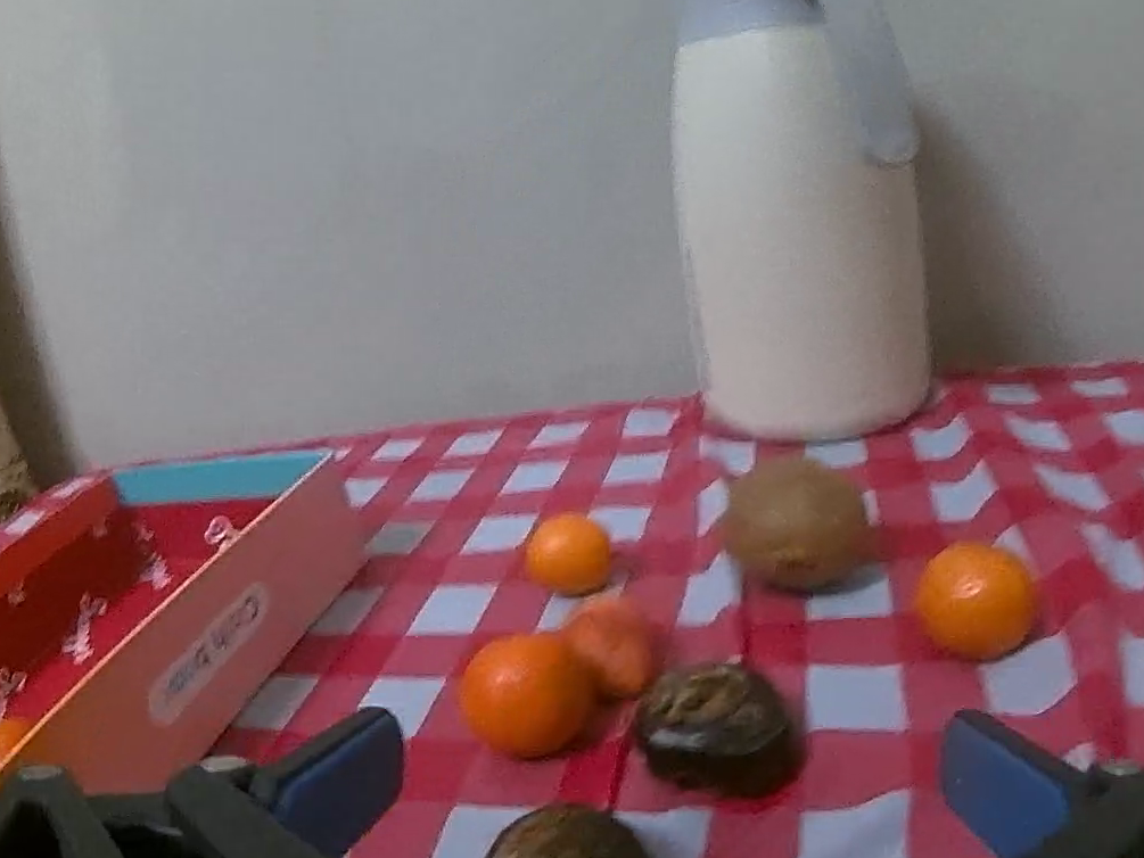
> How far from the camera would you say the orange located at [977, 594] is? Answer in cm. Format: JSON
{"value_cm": 23.9}
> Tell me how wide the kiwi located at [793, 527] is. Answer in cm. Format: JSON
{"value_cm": 5.1}
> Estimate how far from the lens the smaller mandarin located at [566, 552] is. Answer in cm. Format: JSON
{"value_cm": 31.4}
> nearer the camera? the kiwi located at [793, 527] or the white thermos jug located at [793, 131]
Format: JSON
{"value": "kiwi"}
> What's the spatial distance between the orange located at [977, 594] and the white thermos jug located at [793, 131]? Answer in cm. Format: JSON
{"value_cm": 22.9}
